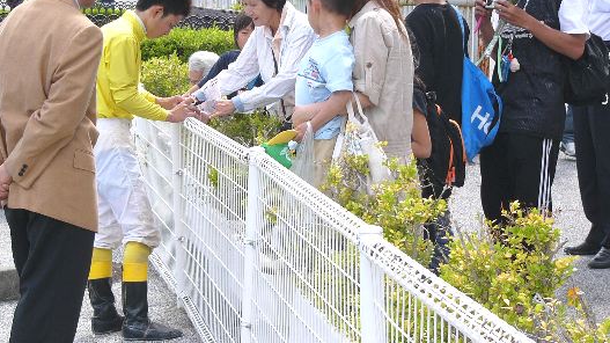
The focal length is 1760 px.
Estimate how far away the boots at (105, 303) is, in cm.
792.0
